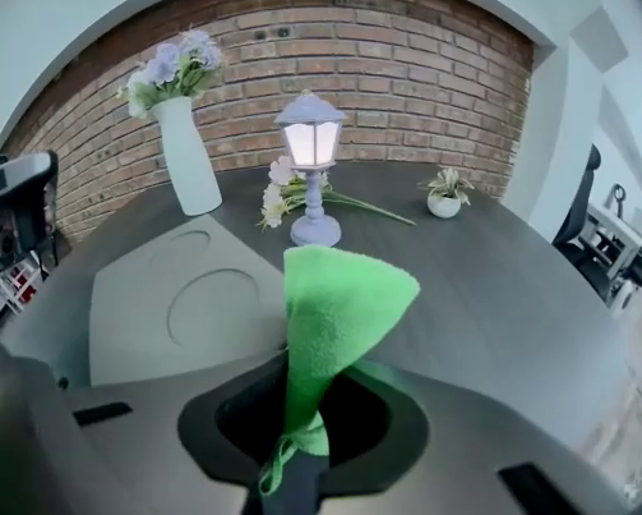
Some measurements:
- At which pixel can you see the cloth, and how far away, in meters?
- (x=337, y=307), 0.088 meters
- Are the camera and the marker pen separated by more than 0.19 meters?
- Not in frame
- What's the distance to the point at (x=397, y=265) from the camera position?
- 0.242 meters
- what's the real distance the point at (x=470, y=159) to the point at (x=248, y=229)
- 0.926 meters
